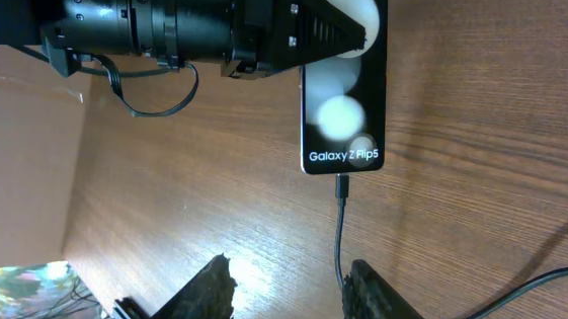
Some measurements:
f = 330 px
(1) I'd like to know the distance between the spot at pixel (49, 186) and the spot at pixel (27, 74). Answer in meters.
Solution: Best guess: 0.247 m.
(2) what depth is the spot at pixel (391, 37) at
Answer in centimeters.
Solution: It's 29.7 cm away.
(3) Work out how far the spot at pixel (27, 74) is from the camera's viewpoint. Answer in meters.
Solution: Roughly 0.683 m.
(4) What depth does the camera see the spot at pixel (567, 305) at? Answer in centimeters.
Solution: The depth is 20.3 cm.
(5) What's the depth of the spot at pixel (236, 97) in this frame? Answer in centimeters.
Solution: Its depth is about 42.8 cm.
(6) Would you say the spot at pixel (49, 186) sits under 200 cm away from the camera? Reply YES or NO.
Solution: YES
